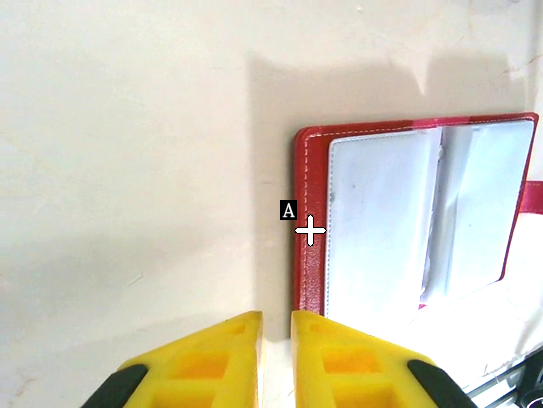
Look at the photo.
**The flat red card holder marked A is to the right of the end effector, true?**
yep

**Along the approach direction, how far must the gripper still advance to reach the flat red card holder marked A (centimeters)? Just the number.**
3.9

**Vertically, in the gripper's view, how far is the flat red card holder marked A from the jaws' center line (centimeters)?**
0.9 up

